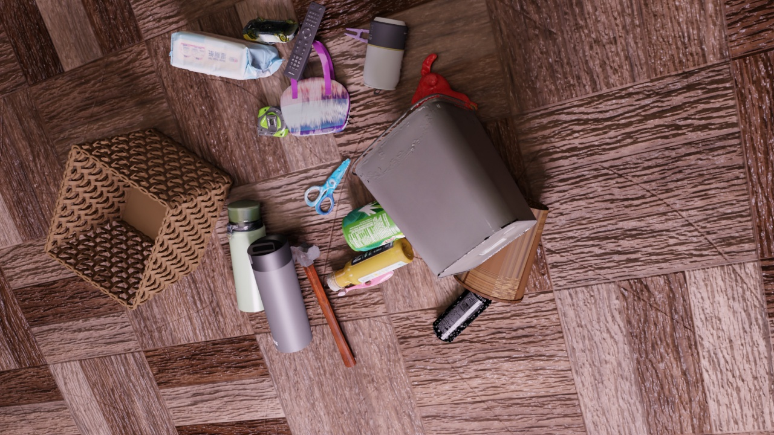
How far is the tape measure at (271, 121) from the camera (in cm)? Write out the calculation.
Edges: (257, 129), (288, 129)
True span across the line of sight ≈ 6.1 cm
Apparent span = 288 - 257 = 31 px
Focal length ≈ 550 px
Distance from the camera = focal length · true span / apparent span = 550 · 6.1 / 31 = 108.2 cm
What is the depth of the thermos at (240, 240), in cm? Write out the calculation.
Edges: (242, 199), (256, 312)
True span across the line of sight ≈ 23.6 cm
Apparent span = √((256 - 242)² + (312 - 199)²) = 114 px
Distance from the camera = focal length · true span / apparent span = 550 · 23.6 / 114 = 113.9 cm
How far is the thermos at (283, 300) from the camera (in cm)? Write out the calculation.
Edges: (264, 236), (297, 351)
True span across the line of sight ≈ 24.4 cm
Apparent span = √((297 - 264)² + (351 - 236)²) = 120 px
Distance from the camera = focal length · true span / apparent span = 550 · 24.4 / 120 = 111.8 cm
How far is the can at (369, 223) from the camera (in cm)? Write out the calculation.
Edges: (344, 238), (391, 218)
True span across the line of sight ≈ 9.5 cm
Apparent span = √((391 - 344)² + (238 - 218)²) = 51 px
Distance from the camera = focal length · true span / apparent span = 550 · 9.5 / 51 = 102.5 cm
